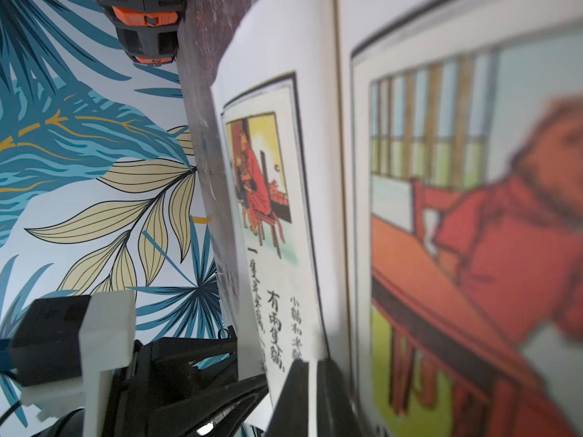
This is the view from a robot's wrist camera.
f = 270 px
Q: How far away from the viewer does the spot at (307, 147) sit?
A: ~7.8 centimetres
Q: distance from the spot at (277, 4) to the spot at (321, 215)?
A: ~5.6 centimetres
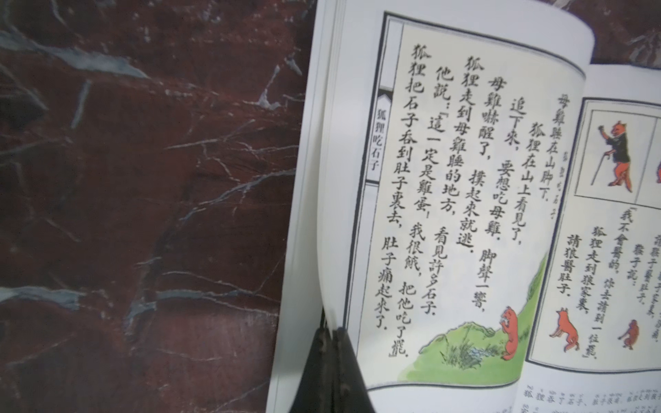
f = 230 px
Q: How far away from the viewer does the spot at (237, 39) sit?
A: ~11.1 centimetres
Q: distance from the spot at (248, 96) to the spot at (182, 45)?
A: ~3.5 centimetres
